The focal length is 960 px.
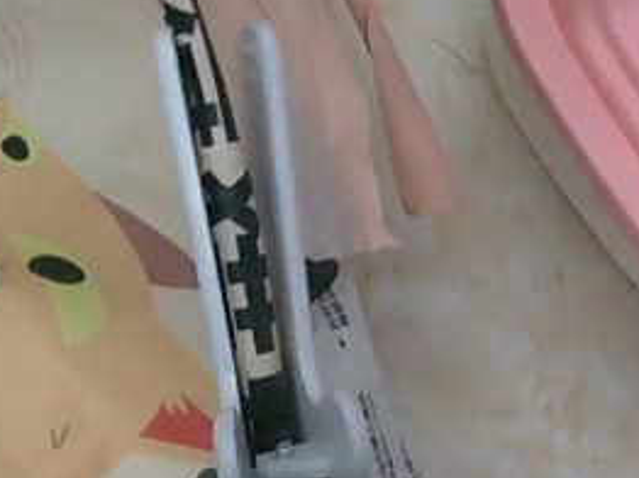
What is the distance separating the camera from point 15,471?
0.19 meters

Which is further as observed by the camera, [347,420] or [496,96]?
[496,96]

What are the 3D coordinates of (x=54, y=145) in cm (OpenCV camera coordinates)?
(-4.8, -1.6, 17.8)

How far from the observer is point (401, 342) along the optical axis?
32.6 centimetres

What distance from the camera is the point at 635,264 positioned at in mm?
316

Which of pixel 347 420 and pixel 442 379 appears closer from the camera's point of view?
pixel 347 420

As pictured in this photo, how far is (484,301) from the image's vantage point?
0.33 m

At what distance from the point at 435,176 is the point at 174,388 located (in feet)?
0.34

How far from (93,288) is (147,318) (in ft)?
0.04

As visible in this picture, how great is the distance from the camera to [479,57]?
13.64 inches

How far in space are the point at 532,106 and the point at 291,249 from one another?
188mm

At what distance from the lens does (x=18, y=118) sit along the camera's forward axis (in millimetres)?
182

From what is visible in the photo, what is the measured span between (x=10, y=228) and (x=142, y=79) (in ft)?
0.15

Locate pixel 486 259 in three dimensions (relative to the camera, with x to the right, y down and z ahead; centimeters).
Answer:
(5.9, 0.8, 33.6)

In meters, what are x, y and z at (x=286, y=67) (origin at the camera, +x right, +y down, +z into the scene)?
(-0.006, -0.033, 0.192)

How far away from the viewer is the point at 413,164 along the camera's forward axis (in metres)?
0.25

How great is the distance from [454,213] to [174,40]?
0.680 feet

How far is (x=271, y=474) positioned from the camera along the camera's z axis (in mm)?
131

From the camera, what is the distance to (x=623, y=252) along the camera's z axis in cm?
32.0

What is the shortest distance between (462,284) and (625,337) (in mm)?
65
